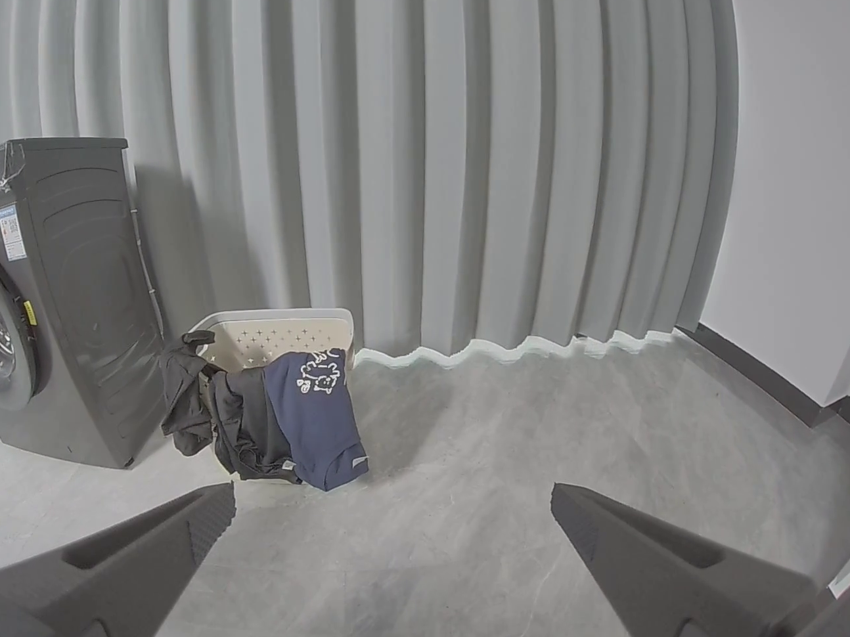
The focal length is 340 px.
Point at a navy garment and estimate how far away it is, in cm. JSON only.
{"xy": [308, 391], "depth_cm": 58.0}
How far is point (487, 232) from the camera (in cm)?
113.7
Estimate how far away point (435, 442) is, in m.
0.878
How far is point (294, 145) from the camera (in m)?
0.979
